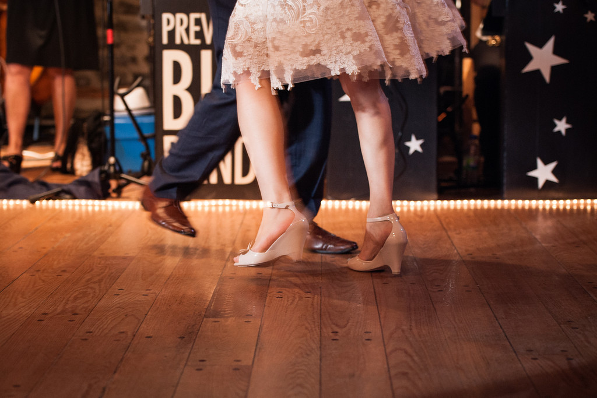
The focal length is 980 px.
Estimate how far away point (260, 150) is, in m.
2.717
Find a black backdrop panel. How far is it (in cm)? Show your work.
Position in the image: (404, 126)
Endpoints: (328, 197), (436, 98)
Span in pixels = sqrt((436 - 328)**2 + (197 - 98)**2) = 147 px
True span ~ 54.9 cm
Depth = focal length * true span / span in pixels = 980 * 54.9 / 147 = 366.0 cm
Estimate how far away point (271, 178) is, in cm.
271.8
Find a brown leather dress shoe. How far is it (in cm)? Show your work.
Position in the image: (167, 213)
Endpoints: (143, 194), (195, 235)
Span in pixels = sqrt((195 - 143)**2 + (235 - 194)**2) = 66 px
True span ~ 20.6 cm
Depth = focal length * true span / span in pixels = 980 * 20.6 / 66 = 305.9 cm
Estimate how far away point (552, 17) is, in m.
3.624
